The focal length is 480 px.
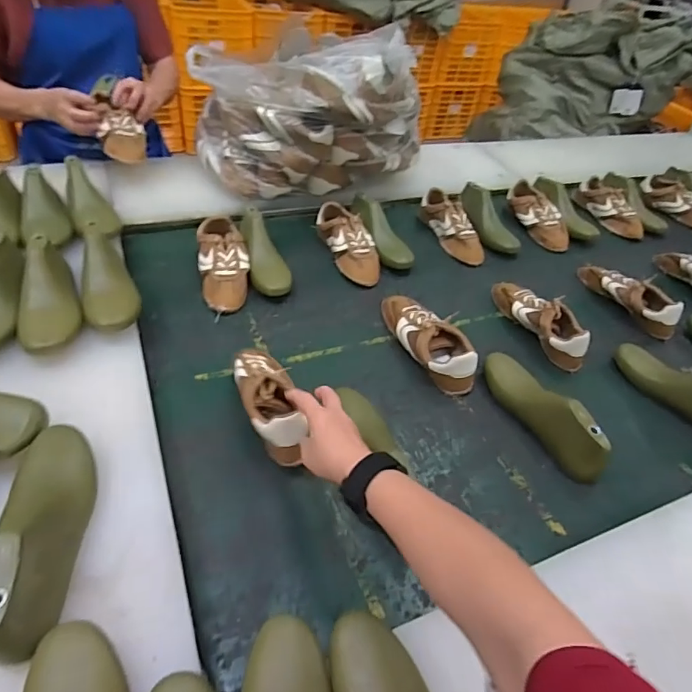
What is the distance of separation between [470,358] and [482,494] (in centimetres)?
20.3

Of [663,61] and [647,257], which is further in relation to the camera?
[663,61]

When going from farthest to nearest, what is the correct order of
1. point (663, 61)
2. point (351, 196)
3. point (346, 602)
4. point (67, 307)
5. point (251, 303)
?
point (663, 61) > point (351, 196) > point (251, 303) > point (67, 307) > point (346, 602)

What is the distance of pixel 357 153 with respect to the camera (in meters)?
1.023

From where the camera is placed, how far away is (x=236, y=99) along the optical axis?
3.238 ft

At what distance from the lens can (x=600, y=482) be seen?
663 millimetres

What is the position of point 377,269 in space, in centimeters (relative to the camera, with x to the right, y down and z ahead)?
(6.4, -15.3, 96.5)

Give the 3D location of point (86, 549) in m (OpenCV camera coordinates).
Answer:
(-0.262, 0.205, 0.487)

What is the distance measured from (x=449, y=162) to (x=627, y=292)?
649 millimetres

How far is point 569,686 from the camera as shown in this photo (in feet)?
0.783

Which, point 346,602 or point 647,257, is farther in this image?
point 647,257

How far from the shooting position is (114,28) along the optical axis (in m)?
1.161

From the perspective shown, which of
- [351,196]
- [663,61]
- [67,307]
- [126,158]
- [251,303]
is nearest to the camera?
[67,307]

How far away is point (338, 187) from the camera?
1.077 meters

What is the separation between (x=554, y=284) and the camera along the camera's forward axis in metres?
1.036

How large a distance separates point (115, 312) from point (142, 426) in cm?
20.3

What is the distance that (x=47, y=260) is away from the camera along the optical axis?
0.717m

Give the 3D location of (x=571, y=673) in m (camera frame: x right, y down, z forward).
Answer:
(0.115, 0.167, 0.245)

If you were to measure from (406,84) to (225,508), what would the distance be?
88.6 centimetres

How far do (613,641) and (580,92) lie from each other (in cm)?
182.9

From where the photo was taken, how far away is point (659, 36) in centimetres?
168.4

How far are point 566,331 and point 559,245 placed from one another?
1.134ft

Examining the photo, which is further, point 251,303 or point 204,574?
point 251,303
